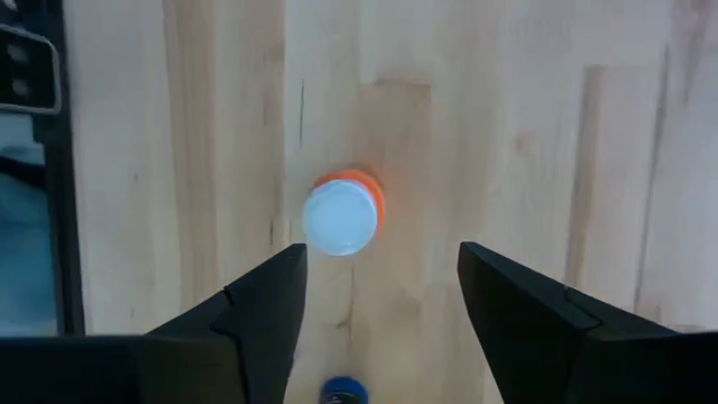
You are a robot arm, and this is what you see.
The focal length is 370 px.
the white cap offset left or right of the jaws: left 0.016 metres
fingertip approach distance the white cap: 0.026 metres
